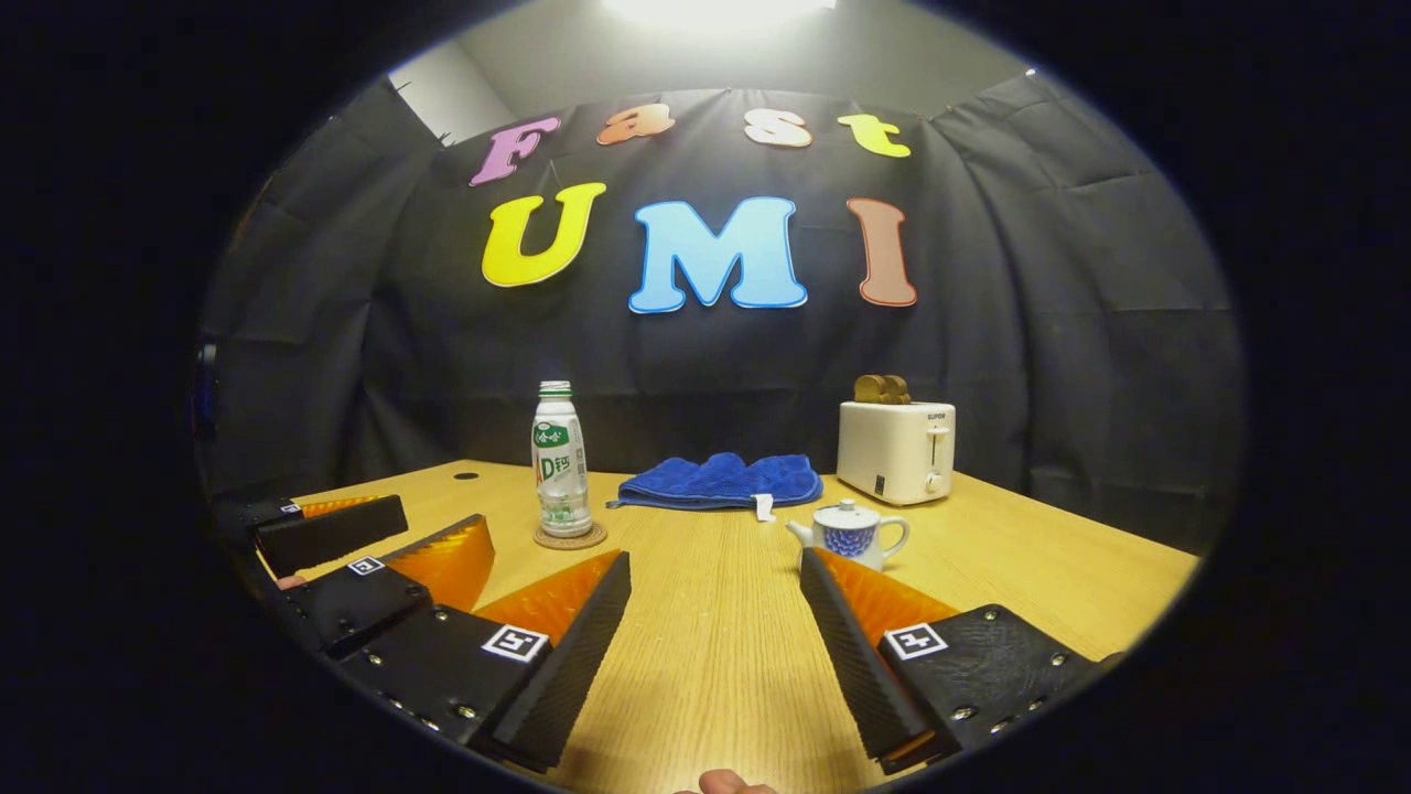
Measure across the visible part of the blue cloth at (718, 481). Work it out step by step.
Real size ≈ 31.5 cm
Edges: (620, 487), (818, 475)
Apparent size = √((818 − 620)² + (487 − 475)²) = 198 px
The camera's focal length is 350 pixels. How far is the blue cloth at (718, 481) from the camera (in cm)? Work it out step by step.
Depth = focal length × real size ÷ apparent size = 350 × 31.5 ÷ 198 = 55.7 cm
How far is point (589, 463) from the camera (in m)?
0.720
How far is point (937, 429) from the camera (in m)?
0.419
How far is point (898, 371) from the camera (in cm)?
66.4
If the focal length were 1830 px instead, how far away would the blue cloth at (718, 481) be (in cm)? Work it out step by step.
Depth = focal length × real size ÷ apparent size = 1830 × 31.5 ÷ 198 = 291.1 cm
